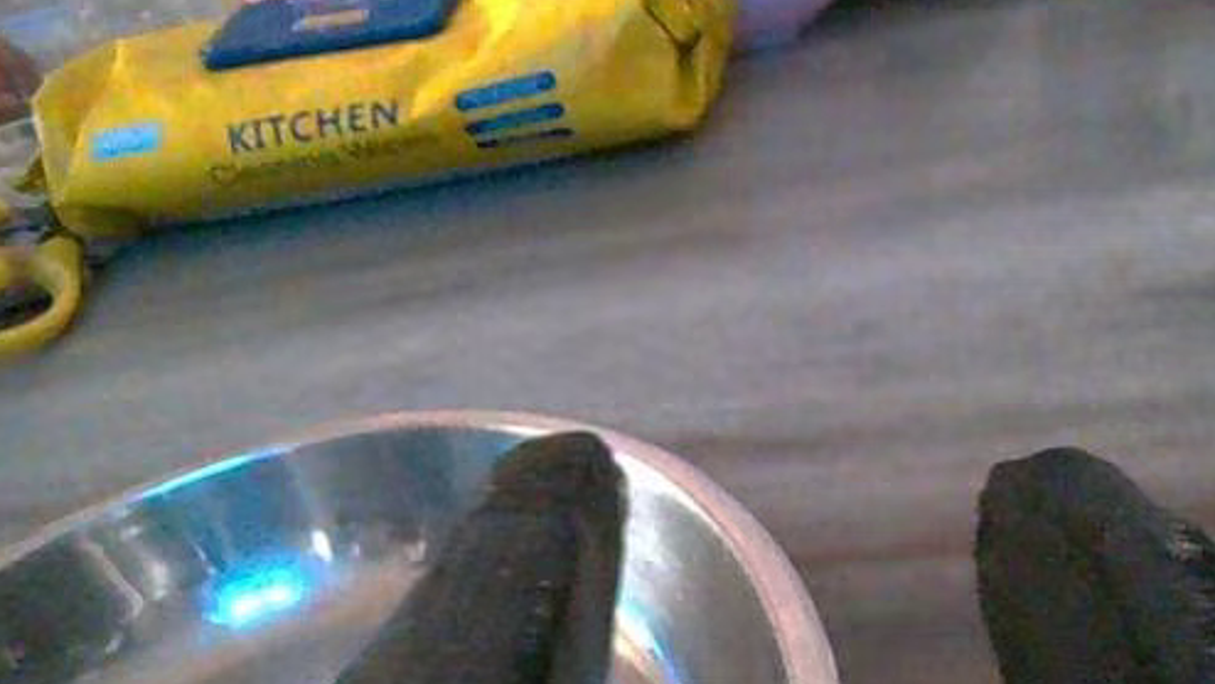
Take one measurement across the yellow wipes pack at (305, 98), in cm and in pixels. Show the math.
Actual size ≈ 24.6 cm
Endpoints: (40, 147), (732, 21)
Size in the image = √((732 - 40)² + (147 - 21)²) = 703 px
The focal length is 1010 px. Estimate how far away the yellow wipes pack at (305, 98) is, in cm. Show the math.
Distance from the camera = focal length · actual size / size in the image = 1010 · 24.6 / 703 = 35.3 cm
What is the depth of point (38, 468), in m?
0.256
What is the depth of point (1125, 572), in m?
0.074
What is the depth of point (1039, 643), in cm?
8.2
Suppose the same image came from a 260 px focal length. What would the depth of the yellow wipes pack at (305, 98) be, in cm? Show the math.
Distance from the camera = focal length · actual size / size in the image = 260 · 24.6 / 703 = 9.1 cm
